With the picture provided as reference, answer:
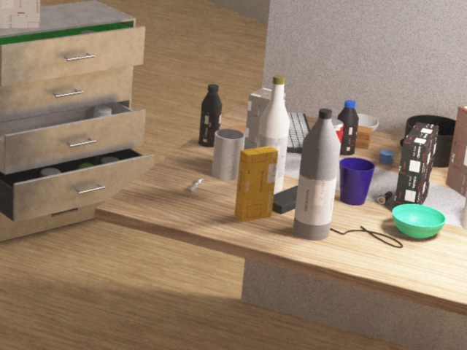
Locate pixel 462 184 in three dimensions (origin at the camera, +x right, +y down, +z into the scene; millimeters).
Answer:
(603, 24, 3193)

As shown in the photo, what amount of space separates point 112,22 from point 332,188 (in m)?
1.868

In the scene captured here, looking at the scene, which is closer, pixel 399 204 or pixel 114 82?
pixel 399 204

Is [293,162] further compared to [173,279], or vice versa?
[173,279]

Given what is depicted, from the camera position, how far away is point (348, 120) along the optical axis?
3.358m

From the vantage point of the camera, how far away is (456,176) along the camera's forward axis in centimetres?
321.4

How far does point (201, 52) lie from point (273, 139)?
3.927 m

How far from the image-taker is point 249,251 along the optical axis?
2.802m

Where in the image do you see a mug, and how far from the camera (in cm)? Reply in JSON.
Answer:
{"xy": [227, 154], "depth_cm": 313.1}

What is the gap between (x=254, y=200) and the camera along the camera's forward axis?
2.924 meters

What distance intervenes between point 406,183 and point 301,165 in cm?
33.6

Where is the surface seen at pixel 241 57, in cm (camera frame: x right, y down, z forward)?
(4.4, -66.6, 689.5)

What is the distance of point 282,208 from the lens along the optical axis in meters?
2.982

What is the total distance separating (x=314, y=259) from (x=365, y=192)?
1.199 feet

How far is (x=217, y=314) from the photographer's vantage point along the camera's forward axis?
4.125 meters

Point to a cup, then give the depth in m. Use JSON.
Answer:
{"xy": [354, 180], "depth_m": 3.041}

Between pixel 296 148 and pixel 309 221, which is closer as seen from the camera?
pixel 309 221

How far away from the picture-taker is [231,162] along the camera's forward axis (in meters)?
3.142

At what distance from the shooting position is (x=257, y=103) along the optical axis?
10.461 ft
